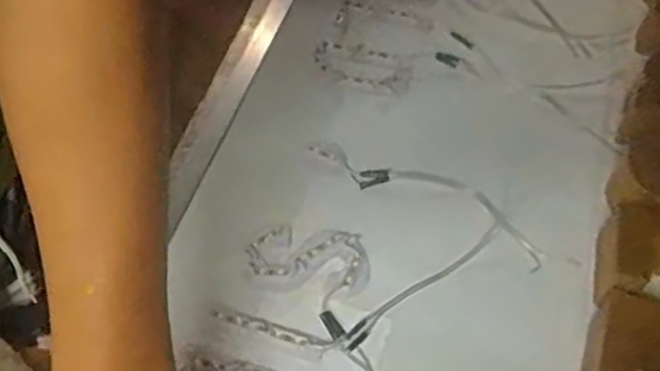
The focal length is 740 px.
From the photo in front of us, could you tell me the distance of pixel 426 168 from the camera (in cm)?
57.2

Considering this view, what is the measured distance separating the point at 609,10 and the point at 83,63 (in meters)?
0.560

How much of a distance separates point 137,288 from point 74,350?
4.0 cm

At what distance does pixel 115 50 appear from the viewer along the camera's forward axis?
0.988 ft

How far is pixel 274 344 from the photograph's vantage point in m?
0.474

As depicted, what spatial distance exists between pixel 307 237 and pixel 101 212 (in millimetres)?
219

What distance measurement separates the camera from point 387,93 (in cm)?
60.6

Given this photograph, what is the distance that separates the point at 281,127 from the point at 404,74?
0.117 m

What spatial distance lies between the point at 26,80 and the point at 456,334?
311mm

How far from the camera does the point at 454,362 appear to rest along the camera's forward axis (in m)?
0.485

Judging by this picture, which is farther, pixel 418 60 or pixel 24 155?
pixel 418 60

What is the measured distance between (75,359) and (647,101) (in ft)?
1.538

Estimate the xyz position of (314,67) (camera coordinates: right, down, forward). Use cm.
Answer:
(-1.5, -9.8, 61.5)

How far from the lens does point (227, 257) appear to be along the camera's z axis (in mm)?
505

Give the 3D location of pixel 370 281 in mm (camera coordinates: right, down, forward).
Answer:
(23, 62, 509)

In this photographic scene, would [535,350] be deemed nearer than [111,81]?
No

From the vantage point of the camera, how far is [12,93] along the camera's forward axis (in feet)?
1.040

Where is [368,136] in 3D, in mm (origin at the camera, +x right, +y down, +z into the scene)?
(25, -38, 578)

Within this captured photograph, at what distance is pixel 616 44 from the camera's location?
66.4 centimetres

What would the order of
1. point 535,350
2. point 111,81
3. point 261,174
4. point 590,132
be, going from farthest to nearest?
point 590,132 > point 261,174 > point 535,350 > point 111,81

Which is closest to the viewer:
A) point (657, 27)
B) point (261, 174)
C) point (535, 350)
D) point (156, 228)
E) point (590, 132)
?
point (156, 228)

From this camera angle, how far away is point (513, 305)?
0.513m

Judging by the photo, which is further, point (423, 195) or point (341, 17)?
point (341, 17)
